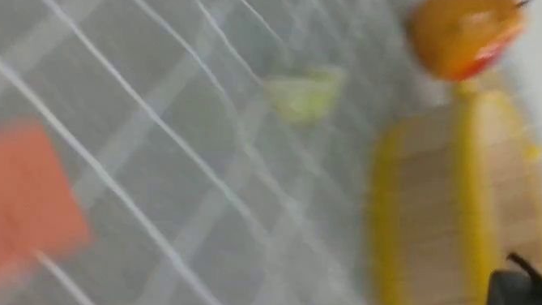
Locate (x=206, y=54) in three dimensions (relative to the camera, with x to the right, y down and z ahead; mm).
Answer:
(-30, -47, 352)

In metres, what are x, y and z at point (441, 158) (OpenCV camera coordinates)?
(0.097, 0.004, 0.412)

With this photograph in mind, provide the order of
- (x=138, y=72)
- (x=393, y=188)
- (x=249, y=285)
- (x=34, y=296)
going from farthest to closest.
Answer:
(x=393, y=188)
(x=249, y=285)
(x=138, y=72)
(x=34, y=296)

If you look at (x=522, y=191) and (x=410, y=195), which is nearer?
(x=410, y=195)

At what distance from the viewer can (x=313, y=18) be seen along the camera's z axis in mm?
485

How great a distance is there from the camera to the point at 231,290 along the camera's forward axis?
334 mm

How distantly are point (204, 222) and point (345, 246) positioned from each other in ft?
0.353

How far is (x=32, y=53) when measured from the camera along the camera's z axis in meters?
0.237

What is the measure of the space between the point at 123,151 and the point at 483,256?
19.7 cm

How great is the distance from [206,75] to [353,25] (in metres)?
0.204

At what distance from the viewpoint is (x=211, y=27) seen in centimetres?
36.3

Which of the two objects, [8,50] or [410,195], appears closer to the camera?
[8,50]

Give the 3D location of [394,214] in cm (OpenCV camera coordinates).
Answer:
(7.0, 3.5, 41.3)

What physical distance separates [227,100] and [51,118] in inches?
5.28

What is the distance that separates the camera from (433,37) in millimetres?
556

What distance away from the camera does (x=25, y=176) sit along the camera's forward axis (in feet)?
0.538

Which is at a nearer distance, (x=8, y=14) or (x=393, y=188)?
(x=8, y=14)

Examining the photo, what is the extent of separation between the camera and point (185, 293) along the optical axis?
297 millimetres

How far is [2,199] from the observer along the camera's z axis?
0.157 m

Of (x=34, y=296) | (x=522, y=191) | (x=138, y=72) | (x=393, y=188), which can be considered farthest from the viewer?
(x=522, y=191)

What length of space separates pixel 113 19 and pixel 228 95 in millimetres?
92

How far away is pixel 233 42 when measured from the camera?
0.383 metres
